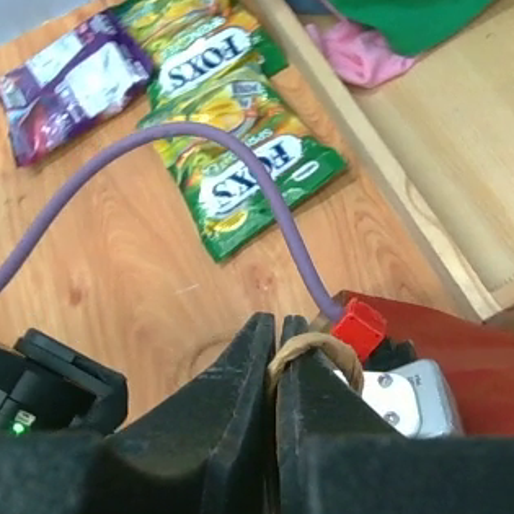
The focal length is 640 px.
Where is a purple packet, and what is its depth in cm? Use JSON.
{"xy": [93, 70], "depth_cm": 63.0}
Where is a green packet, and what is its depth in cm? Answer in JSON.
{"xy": [239, 103], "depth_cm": 57.9}
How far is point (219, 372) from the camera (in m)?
0.104
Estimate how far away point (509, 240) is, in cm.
50.2
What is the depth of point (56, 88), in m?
0.635
